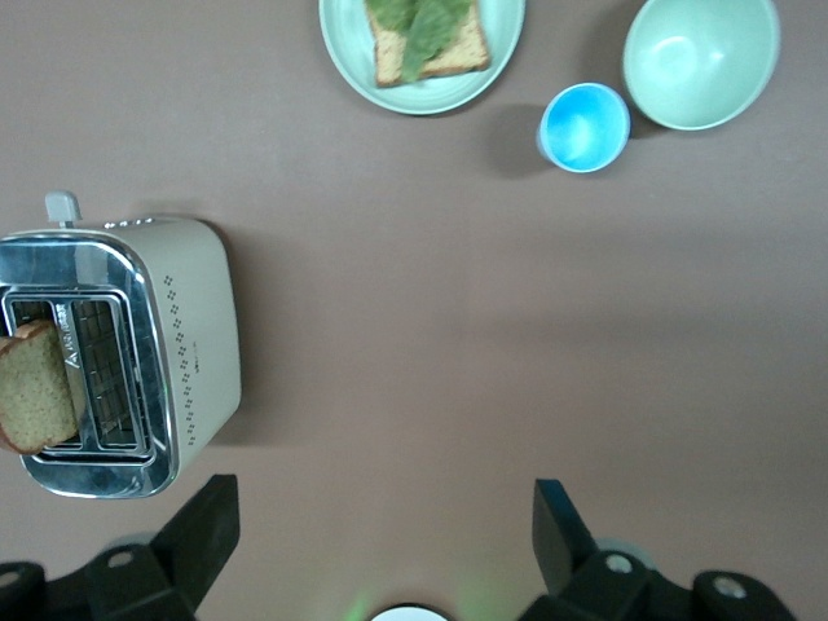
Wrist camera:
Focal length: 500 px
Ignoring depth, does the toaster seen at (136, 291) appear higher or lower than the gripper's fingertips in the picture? Higher.
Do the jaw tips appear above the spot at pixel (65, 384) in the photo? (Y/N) N.
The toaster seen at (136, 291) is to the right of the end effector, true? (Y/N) N.
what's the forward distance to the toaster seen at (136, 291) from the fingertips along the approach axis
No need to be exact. 0.26 metres.
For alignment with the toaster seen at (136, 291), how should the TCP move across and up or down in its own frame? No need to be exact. Left 0.23 metres, up 0.06 metres.
